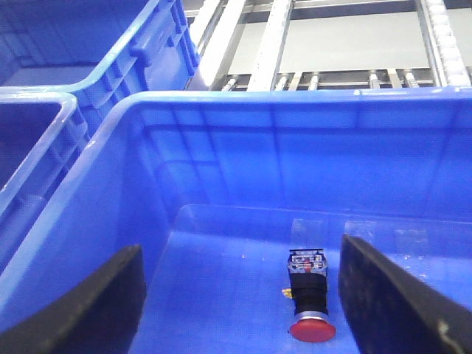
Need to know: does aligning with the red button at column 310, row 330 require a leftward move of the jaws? No.
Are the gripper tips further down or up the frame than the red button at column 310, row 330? Up.
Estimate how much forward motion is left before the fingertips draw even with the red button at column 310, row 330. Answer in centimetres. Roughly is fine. About 13 cm.
